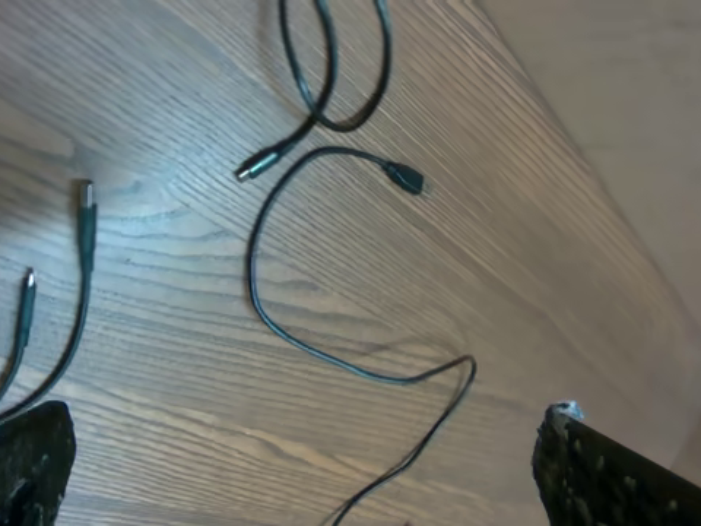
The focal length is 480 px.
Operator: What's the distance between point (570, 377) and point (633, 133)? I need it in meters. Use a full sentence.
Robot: Between point (570, 377) and point (633, 133), the distance is 0.315 m.
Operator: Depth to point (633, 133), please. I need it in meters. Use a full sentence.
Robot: From where the picture was taken, point (633, 133) is about 0.454 m away.
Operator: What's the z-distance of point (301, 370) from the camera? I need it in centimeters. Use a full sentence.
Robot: Along the camera's viewing axis, point (301, 370) is 36.7 cm out.
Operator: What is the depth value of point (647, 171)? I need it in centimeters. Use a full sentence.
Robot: Point (647, 171) is at a depth of 50.2 cm.
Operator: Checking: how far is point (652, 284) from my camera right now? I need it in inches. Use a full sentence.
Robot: Point (652, 284) is at a depth of 27.4 in.
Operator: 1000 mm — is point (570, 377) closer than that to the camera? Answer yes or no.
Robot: Yes.
